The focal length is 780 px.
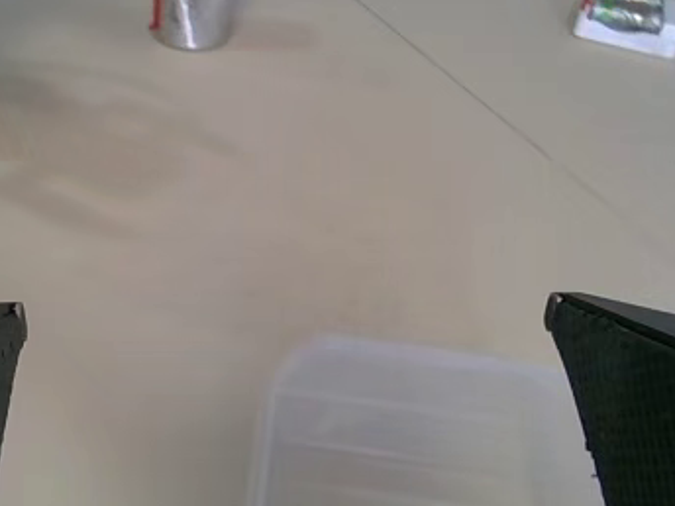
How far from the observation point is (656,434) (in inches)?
3.27

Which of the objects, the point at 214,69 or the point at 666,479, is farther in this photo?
the point at 214,69

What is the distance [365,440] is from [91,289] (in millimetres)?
127

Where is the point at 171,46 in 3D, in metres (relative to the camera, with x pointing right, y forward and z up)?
(-0.108, 0.490, 0.134)

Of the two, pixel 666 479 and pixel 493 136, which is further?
pixel 493 136

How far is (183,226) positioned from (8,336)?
0.269 m

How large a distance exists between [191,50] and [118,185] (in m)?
0.156

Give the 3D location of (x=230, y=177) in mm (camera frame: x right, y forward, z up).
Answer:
(-55, 391, 39)

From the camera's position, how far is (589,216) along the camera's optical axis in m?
0.417

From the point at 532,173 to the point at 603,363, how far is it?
361 millimetres

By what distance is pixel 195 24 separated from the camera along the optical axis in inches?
19.03

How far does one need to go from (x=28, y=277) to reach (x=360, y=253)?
0.148 metres

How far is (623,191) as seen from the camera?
1.451 feet

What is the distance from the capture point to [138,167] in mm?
383

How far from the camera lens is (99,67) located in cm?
45.4

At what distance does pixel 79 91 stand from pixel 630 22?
40.8cm

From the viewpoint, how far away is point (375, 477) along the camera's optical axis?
0.264 meters

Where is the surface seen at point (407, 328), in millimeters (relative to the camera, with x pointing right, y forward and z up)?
(27, 325, -31)

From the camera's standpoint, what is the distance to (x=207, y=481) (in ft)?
0.819

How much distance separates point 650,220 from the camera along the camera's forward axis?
0.423 meters
